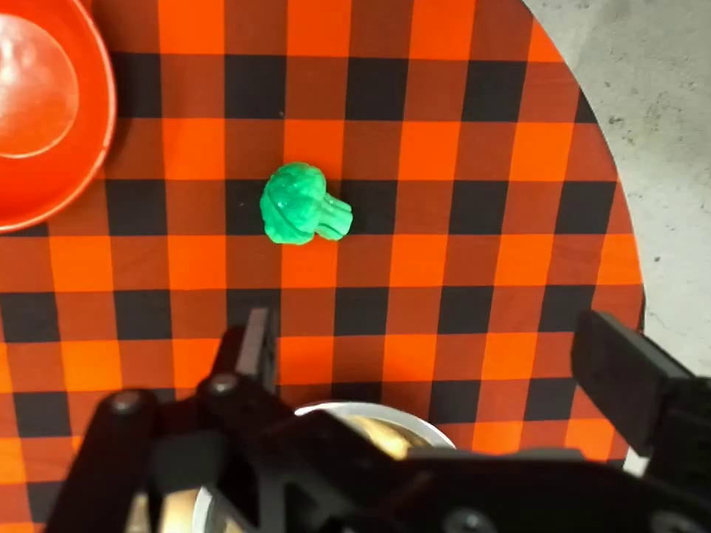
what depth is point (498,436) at 463 mm
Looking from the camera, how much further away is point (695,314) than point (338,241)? 915 mm
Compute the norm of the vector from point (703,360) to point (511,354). 1160 mm
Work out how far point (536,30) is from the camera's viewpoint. 370 mm
